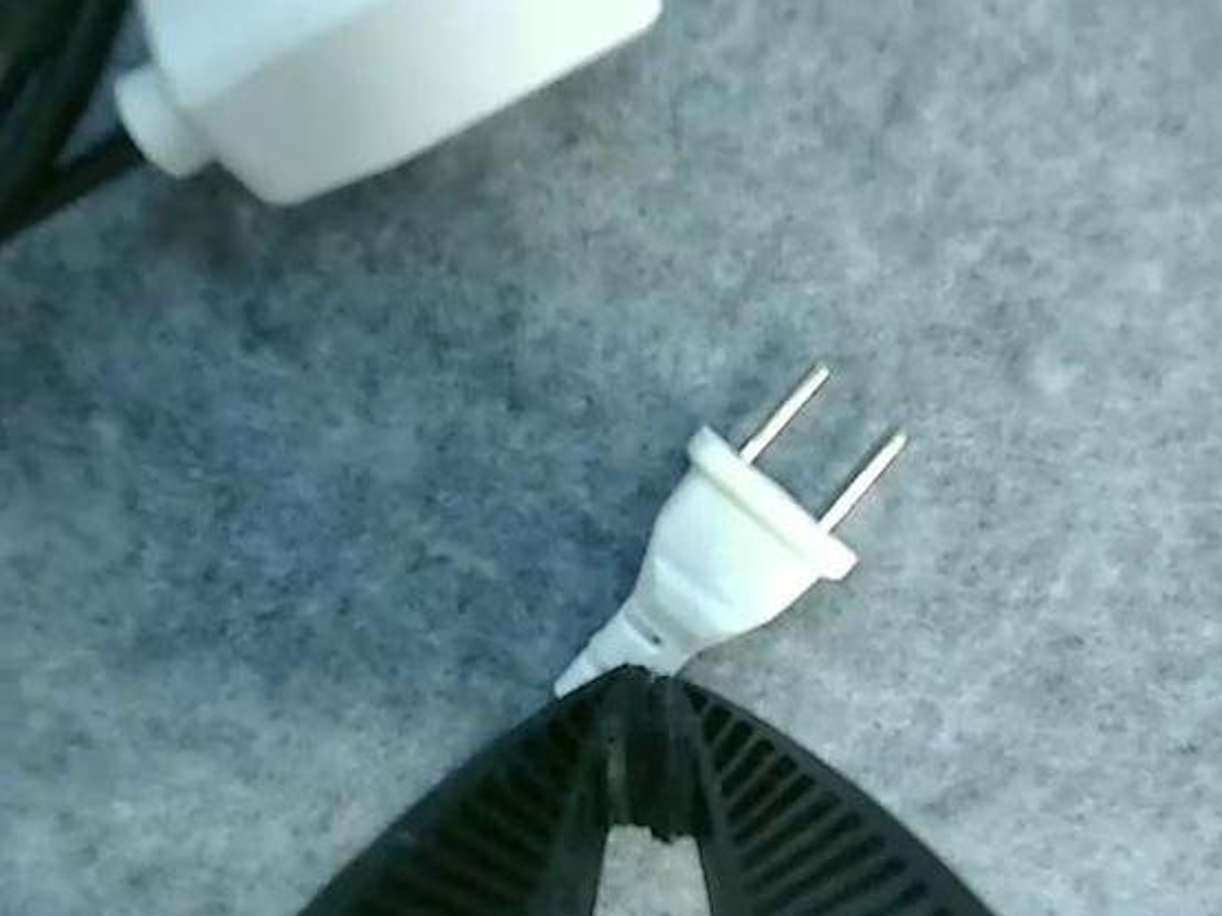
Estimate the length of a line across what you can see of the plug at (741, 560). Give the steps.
Physical size ≈ 2.1 cm
Endpoints: (659, 514), (801, 594)
Size in pixels = √((801 - 659)² + (594 - 514)²) = 163 px
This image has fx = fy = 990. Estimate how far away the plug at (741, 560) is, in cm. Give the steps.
Distance = focal length × physical size / size in pixels = 990 × 2.1 / 163 = 12.8 cm
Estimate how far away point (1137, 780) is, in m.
0.139
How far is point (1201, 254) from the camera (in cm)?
13.3
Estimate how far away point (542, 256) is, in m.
0.128
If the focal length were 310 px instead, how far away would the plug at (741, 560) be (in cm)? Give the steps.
Distance = focal length × physical size / size in pixels = 310 × 2.1 / 163 = 4.0 cm
